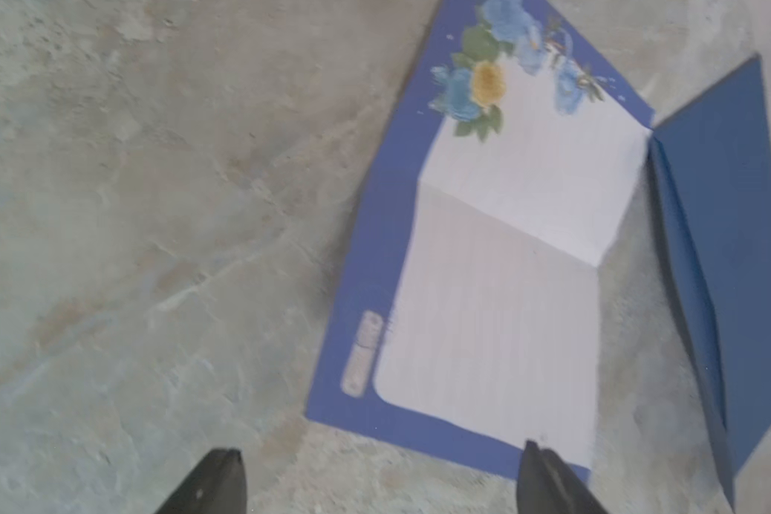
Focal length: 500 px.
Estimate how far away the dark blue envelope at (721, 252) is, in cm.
29.8
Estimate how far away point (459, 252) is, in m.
0.188
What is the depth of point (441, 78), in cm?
17.7
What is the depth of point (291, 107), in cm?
15.2
